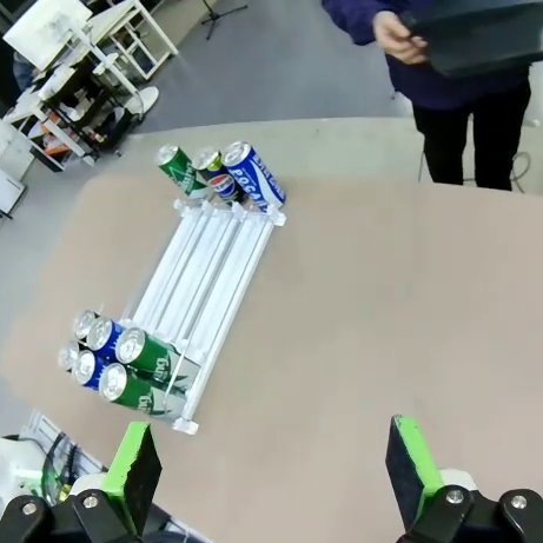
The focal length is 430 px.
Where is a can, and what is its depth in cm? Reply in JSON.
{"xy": [243, 164], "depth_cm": 62.8}
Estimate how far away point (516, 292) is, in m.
0.487
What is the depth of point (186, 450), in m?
0.597
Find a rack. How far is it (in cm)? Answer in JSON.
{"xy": [189, 303], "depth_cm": 71.2}
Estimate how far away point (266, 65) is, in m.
2.605
